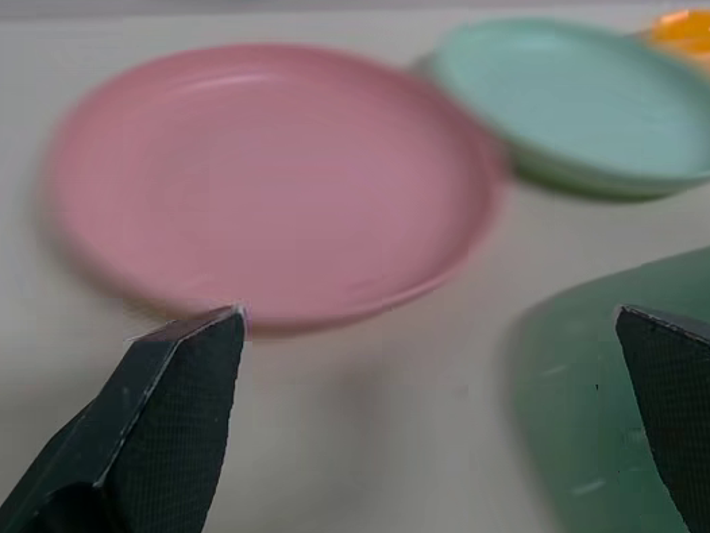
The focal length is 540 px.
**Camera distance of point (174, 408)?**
0.072 m

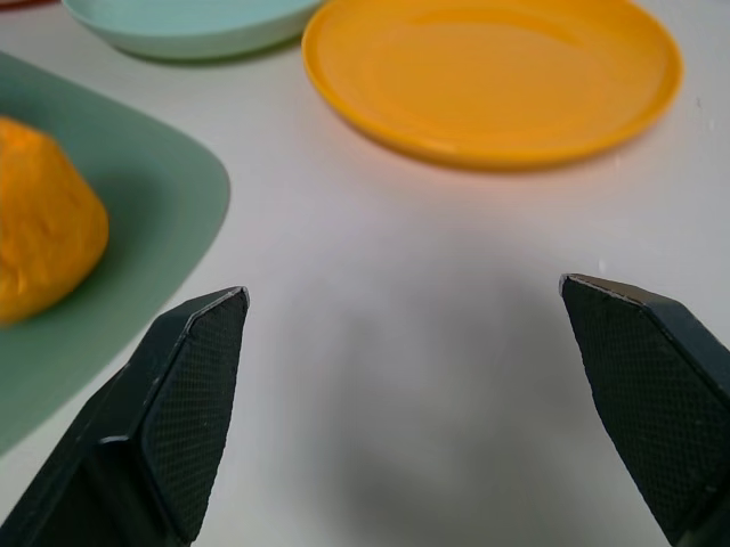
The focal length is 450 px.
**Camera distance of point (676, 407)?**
0.065 m

